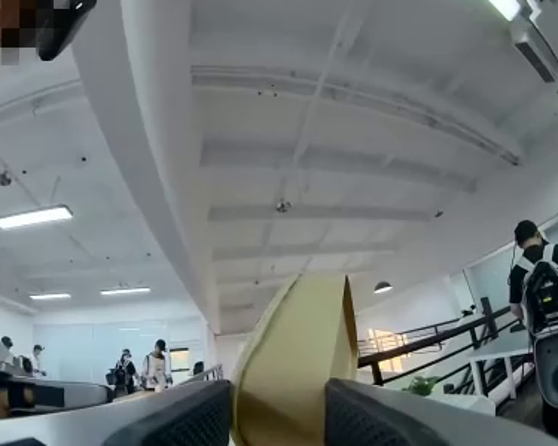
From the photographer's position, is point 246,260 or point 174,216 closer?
point 174,216

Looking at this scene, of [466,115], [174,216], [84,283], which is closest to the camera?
[174,216]

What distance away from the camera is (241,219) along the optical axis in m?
4.307

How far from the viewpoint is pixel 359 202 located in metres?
4.702

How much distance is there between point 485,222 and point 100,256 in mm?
9122

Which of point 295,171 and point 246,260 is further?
point 246,260

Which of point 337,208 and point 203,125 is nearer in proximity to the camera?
point 203,125

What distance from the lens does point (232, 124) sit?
8.859ft

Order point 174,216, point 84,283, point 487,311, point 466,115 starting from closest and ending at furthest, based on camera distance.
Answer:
point 174,216, point 466,115, point 487,311, point 84,283

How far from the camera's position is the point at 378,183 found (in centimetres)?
417.7

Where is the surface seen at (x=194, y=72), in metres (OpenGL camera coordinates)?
(-0.753, 1.399, -1.864)

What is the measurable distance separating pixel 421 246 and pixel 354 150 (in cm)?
399.7

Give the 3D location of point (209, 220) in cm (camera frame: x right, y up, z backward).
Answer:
(-132.2, 6.4, -419.6)

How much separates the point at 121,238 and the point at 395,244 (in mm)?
7235

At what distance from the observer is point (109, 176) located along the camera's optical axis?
2890mm

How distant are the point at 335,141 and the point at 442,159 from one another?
223.3 centimetres

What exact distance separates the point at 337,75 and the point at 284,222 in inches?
124.37

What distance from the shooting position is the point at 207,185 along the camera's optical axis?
11.753 feet

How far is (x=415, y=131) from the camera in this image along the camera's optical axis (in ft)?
10.050

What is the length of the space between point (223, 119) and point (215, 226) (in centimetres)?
242.1

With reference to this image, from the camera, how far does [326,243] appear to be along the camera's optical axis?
6.023 meters

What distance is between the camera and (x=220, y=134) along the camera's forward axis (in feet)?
9.198

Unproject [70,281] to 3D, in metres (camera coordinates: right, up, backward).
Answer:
(-5.770, -1.341, -4.740)
